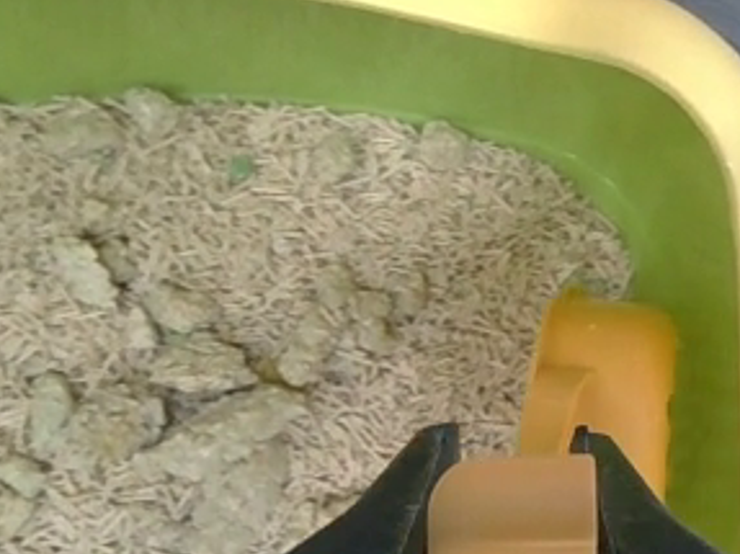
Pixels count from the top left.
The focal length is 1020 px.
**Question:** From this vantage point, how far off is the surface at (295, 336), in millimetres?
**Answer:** Maybe 298mm.

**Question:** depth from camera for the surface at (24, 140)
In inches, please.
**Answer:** The depth is 12.2in.

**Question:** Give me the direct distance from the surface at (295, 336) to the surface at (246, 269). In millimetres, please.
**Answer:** About 24mm apart.

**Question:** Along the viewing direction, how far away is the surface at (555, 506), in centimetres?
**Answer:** Estimated at 10.6cm.

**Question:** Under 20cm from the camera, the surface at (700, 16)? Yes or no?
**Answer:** No.

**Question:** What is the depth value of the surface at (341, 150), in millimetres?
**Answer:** The camera is 301mm from the surface at (341, 150).

